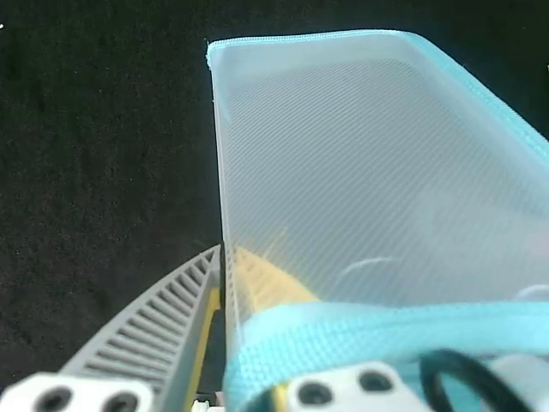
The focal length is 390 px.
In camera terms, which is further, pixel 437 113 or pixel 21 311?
pixel 21 311

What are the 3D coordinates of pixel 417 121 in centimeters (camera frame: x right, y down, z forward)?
(7.2, -3.8, 18.5)

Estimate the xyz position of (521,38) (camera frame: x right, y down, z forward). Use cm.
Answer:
(14.7, -9.3, 22.3)

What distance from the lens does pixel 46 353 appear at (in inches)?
10.56

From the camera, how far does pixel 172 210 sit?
0.800ft

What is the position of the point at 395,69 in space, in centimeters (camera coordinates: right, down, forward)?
(6.6, -6.6, 19.8)

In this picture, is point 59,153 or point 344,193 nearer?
point 344,193

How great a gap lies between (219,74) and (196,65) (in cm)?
1.8

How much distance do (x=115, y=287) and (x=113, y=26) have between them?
15.9 centimetres

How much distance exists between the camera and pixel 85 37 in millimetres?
219

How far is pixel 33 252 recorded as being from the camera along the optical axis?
0.820 ft

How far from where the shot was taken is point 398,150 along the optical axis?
0.592 ft

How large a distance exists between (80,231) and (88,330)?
0.070m

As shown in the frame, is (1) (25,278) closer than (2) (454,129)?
No

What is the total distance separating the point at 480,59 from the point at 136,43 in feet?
0.643

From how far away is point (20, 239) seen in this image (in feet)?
0.813

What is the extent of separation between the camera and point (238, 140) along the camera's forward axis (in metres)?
0.193

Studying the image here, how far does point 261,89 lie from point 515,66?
15.1 centimetres

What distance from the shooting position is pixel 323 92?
19.7 cm

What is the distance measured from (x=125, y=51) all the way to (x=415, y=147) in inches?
6.48

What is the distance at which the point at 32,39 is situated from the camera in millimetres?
219
